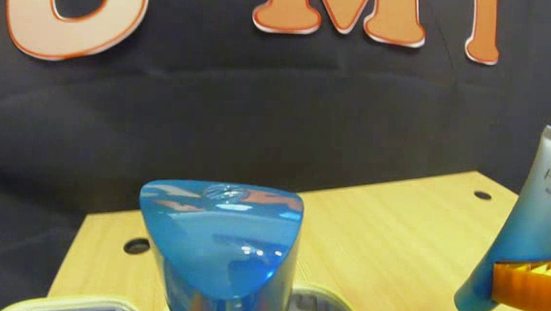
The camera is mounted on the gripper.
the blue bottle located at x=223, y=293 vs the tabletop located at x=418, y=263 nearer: The blue bottle
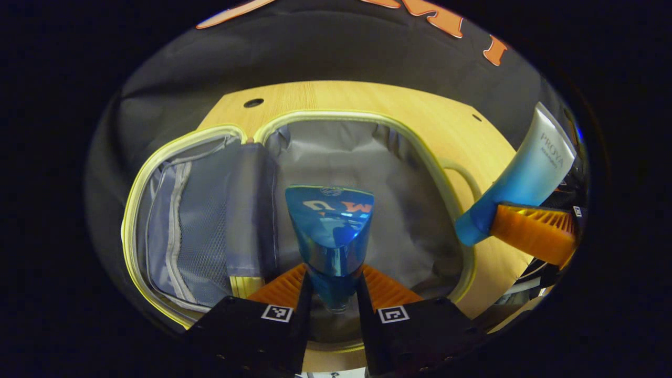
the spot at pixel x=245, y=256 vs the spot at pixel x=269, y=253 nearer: The spot at pixel x=245, y=256
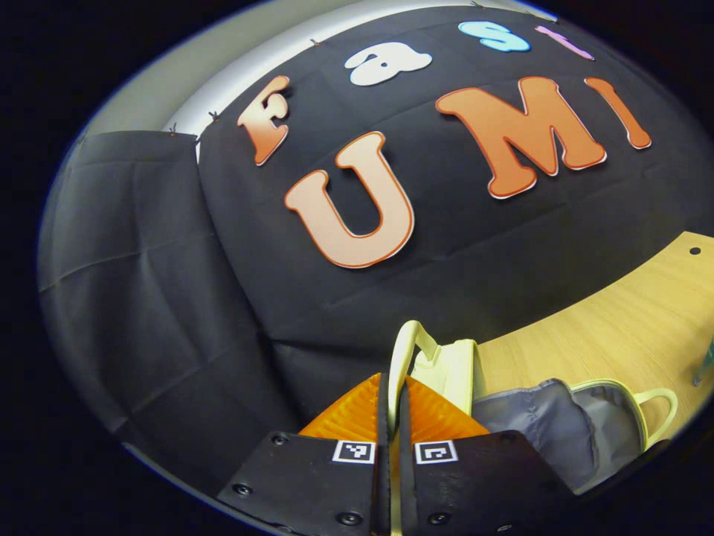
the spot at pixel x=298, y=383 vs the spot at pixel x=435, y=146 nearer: The spot at pixel x=435, y=146
